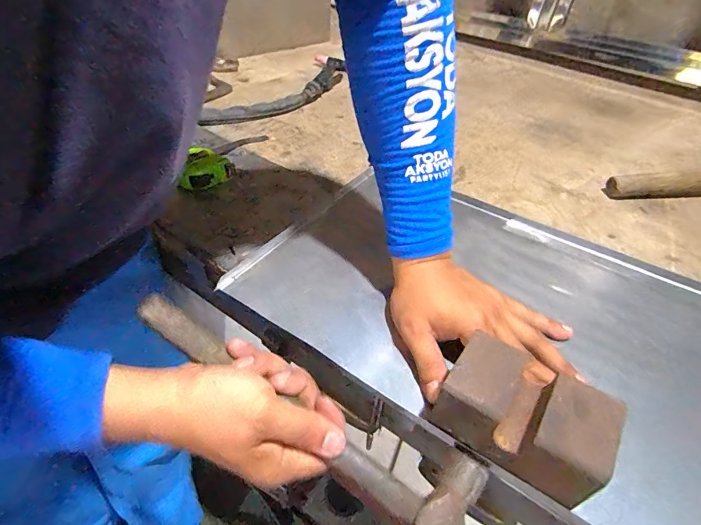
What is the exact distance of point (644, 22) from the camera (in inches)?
58.97

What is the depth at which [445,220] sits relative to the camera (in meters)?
0.379

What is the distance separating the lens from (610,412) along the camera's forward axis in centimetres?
26.5

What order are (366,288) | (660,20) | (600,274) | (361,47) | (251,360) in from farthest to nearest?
(660,20)
(600,274)
(366,288)
(361,47)
(251,360)

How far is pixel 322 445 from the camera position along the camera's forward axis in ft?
0.898

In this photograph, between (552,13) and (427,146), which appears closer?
(427,146)

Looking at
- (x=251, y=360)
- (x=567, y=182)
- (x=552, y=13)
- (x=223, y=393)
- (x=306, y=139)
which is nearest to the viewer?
(x=223, y=393)

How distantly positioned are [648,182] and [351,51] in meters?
0.462

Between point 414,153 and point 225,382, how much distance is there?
0.766 ft

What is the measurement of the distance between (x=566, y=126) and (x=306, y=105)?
0.479 meters

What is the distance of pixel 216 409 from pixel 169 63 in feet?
0.661

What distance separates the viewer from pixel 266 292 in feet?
1.350

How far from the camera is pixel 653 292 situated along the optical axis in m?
0.455

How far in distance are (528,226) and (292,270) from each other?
0.302 meters

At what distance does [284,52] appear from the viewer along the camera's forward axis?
0.953 m

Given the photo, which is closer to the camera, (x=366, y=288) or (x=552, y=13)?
(x=366, y=288)

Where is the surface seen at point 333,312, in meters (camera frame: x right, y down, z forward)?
(-0.018, 0.050, 0.402)

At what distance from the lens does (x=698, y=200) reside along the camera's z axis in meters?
0.597

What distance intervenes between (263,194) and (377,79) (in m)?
0.262

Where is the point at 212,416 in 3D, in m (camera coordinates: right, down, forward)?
(-0.086, 0.096, 0.246)

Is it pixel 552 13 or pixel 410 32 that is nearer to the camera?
pixel 410 32

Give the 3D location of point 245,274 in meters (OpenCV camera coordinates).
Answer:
(-0.112, 0.014, 0.424)

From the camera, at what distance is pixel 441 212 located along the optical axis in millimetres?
372
